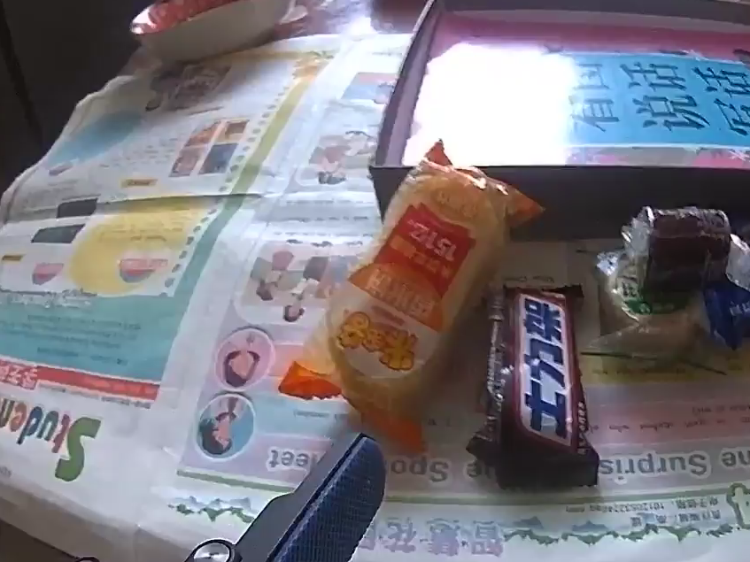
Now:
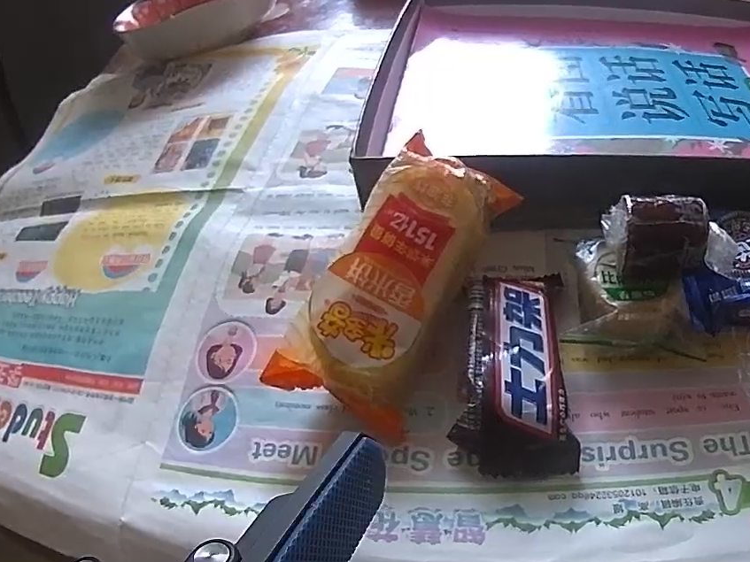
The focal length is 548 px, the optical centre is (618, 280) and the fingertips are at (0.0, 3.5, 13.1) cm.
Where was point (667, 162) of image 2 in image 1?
[688, 173]
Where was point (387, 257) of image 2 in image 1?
[407, 268]
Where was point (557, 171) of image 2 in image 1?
[578, 181]
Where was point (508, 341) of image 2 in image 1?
[527, 353]
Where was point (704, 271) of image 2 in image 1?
[725, 284]
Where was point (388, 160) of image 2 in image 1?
[407, 169]
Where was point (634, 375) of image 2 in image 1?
[654, 388]
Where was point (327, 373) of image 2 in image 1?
[346, 384]
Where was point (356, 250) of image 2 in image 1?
[376, 261]
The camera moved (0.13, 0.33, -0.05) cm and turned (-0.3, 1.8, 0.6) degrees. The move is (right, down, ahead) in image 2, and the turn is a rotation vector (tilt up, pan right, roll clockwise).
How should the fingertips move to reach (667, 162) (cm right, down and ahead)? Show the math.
Same point in image 1: (688, 173)
Lens distortion: small
Corrected for the turn = (688, 173) rotated by (0.3, -1.8, -0.6) degrees = (669, 170)
Disparity in y = 170 - 162 = 8 px, too small to triangulate
Depth by eye ~ 21.5 cm
Right of the camera = (x - centre x) * depth / focal length = (667 - 618) * 21.5 / 548 = 1.9 cm
Down from the camera = (y - centre y) * depth / focal length = (162 - 280) * 21.5 / 548 = -4.6 cm
Offset = (right, down, depth) - fingertips = (1.9, -4.6, 21.5) - (0.0, 3.5, 13.1) = (1.9, -8.1, 8.4) cm
Is that point where the fingertips would close? no
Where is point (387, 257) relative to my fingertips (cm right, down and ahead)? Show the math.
Same point in image 1: (407, 268)
Lens distortion: too large to triangulate
Depth by eye ~ 16.2 cm
Right of the camera ~ -7.3 cm
Down from the camera ~ -0.7 cm
Offset = (right, down, depth) - fingertips = (-7.3, -0.7, 16.2) - (0.0, 3.5, 13.1) = (-7.3, -4.2, 3.1) cm
Is that point where the fingertips would close? no
